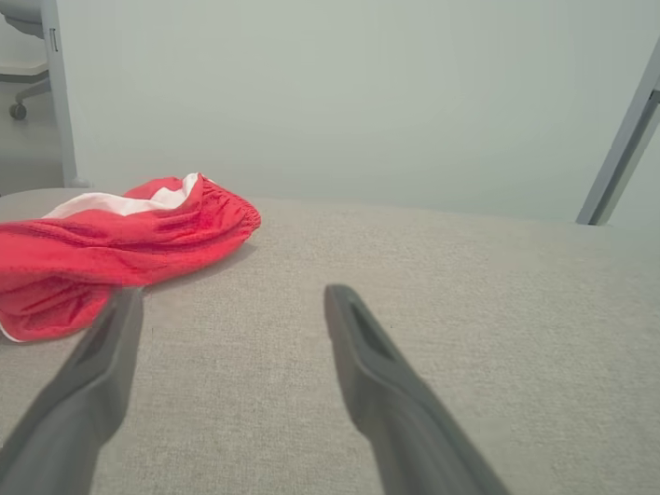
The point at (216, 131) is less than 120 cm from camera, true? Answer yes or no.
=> Yes
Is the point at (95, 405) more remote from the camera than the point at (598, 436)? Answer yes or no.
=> No
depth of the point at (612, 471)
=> Roughly 28.4 cm
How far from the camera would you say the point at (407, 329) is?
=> Roughly 35.4 cm
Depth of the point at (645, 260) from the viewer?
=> Roughly 52.8 cm
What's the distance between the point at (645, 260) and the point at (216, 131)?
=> Roughly 64.0 cm
